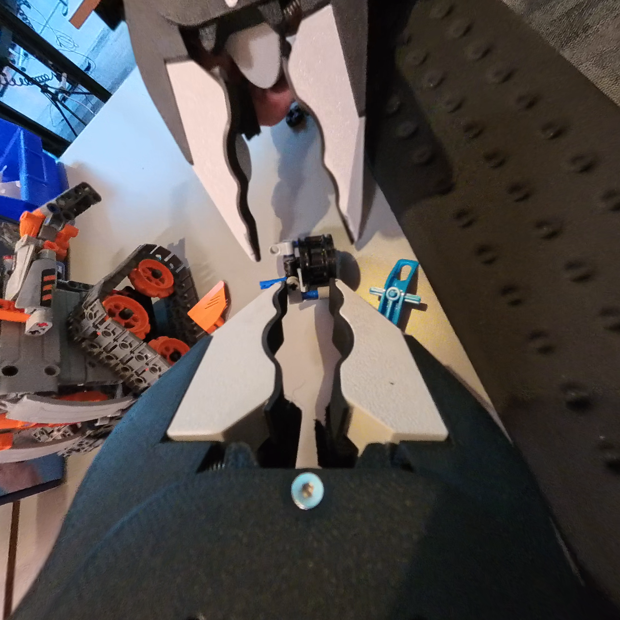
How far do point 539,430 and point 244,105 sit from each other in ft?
0.69

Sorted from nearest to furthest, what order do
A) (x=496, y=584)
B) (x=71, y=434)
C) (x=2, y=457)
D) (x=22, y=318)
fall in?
1. (x=496, y=584)
2. (x=22, y=318)
3. (x=2, y=457)
4. (x=71, y=434)

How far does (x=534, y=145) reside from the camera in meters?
0.12

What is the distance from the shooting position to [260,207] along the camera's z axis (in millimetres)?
221

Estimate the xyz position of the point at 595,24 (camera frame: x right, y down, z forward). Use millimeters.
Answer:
(871, -871, 793)

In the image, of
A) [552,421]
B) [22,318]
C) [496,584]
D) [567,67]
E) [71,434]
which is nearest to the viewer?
[496,584]

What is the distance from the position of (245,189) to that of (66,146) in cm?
296.4

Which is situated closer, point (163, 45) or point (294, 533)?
point (294, 533)

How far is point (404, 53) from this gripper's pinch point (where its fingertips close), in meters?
0.15

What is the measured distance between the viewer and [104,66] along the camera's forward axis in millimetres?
2492

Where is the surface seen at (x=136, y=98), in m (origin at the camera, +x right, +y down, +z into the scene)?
(-0.245, -0.299, 0.368)

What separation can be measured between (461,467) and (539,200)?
0.408 ft

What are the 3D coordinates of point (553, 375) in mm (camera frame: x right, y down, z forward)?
(97, 26, 104)

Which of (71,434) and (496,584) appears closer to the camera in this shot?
(496,584)

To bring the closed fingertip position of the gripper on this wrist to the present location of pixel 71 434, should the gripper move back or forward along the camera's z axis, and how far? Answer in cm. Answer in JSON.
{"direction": "forward", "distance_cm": 5.4}

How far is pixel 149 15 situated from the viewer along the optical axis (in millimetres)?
110

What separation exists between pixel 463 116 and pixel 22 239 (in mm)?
267

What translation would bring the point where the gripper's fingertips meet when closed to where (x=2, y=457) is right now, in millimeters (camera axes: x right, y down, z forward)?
(-198, 110, 16)

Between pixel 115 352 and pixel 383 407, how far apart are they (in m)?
0.18

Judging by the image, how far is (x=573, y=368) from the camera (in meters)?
0.10

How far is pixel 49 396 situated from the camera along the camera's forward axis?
0.490 feet

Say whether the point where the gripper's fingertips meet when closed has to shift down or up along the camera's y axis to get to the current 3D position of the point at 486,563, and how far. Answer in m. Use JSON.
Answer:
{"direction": "down", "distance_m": 0.055}

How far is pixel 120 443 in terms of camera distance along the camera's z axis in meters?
0.06

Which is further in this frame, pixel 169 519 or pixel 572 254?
pixel 572 254

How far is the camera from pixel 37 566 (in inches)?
10.50

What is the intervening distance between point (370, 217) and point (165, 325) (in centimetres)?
20.3

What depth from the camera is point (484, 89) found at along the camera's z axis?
0.14 meters
